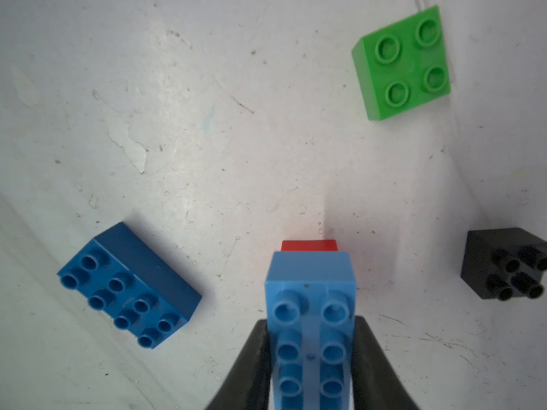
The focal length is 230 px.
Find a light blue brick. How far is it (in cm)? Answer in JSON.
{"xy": [310, 288], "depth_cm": 7.2}
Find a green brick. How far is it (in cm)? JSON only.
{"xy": [399, 56], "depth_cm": 9.2}
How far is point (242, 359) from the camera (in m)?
0.06
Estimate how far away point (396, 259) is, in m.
0.14
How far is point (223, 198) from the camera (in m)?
0.13
